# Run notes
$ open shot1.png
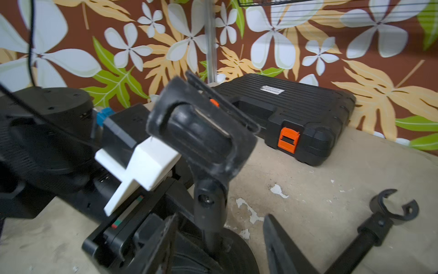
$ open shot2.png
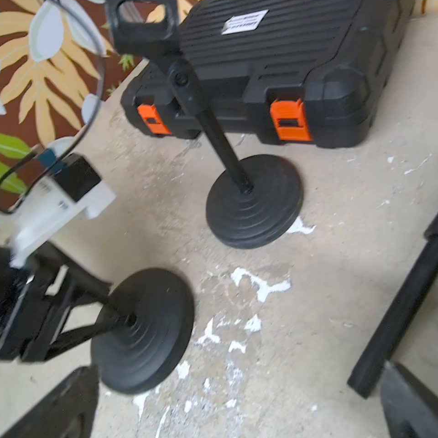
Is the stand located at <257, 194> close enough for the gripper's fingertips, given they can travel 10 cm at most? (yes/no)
No.

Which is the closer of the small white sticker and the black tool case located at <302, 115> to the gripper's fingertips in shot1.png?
black tool case

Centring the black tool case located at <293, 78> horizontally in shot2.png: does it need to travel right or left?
left

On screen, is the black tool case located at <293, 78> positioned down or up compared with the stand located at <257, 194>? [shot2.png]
up

